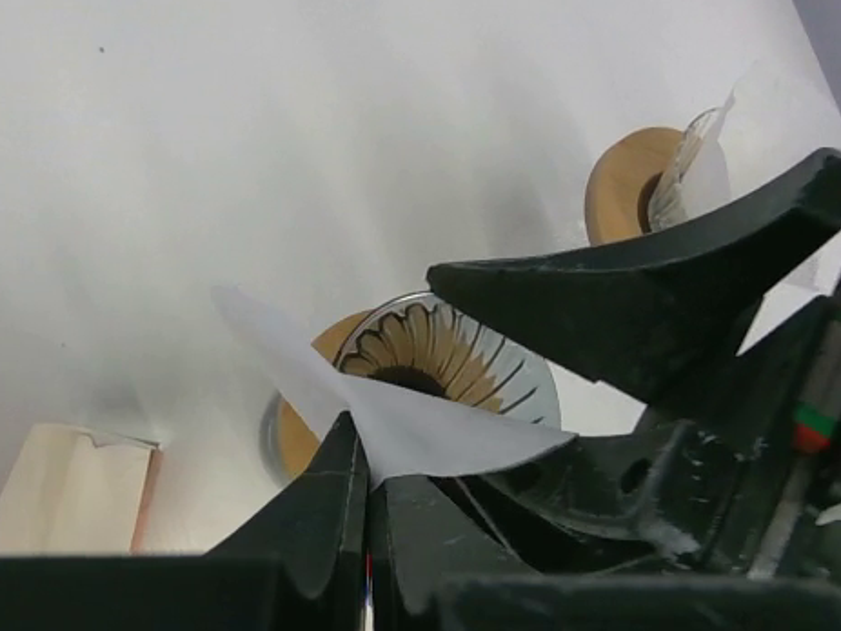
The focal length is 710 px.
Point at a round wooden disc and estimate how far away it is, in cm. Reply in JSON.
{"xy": [622, 179], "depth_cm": 42.2}
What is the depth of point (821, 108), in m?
0.363
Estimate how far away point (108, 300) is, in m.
0.454
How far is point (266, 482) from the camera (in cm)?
46.8
